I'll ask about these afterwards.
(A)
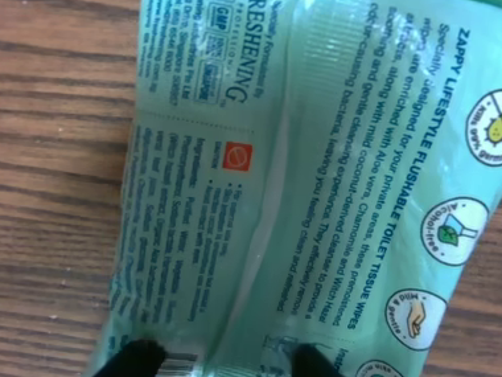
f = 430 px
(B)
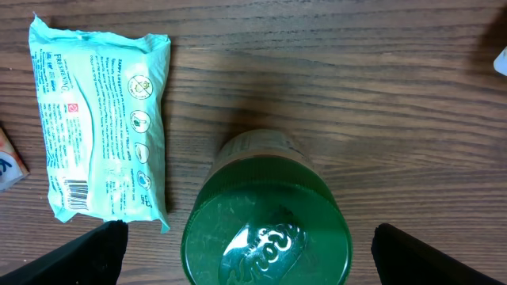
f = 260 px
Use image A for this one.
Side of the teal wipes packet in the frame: right.
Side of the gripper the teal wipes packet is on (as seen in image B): left
